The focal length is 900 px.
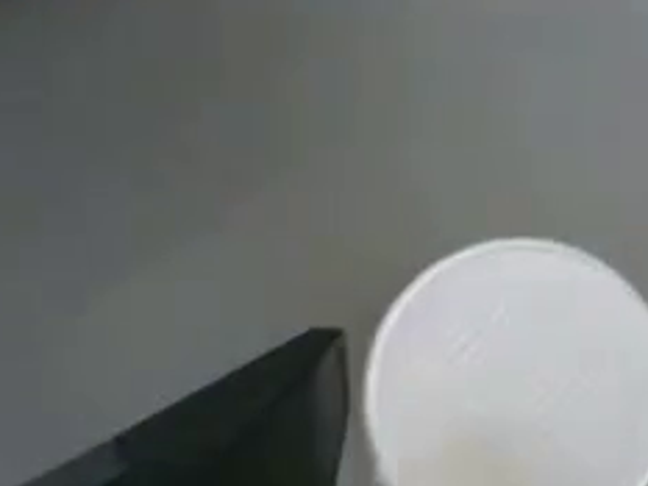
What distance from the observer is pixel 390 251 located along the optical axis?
0.197 meters

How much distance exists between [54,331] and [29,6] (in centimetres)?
6.6

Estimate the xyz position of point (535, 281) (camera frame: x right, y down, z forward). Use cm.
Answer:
(3.2, 0.6, 13.3)

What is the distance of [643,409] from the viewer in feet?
0.431

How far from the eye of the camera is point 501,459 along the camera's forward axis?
13.1 centimetres

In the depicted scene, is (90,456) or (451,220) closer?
(90,456)

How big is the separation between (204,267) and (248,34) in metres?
0.050

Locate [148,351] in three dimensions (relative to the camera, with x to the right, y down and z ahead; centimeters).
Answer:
(-3.4, 2.2, 19.7)

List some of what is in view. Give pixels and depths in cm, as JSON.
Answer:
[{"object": "white cap", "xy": [524, 392], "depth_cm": 13.2}]

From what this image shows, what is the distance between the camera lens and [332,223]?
0.198 m

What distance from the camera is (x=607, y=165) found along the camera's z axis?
0.646ft

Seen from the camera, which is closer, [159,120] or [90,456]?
[90,456]

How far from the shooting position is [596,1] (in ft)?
0.647

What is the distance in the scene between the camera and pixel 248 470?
8.2 centimetres

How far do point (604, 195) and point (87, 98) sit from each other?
0.112 metres

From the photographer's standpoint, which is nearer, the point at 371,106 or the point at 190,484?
the point at 190,484

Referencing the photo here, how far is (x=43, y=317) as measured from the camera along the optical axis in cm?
19.7

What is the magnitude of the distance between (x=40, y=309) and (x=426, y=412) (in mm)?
96
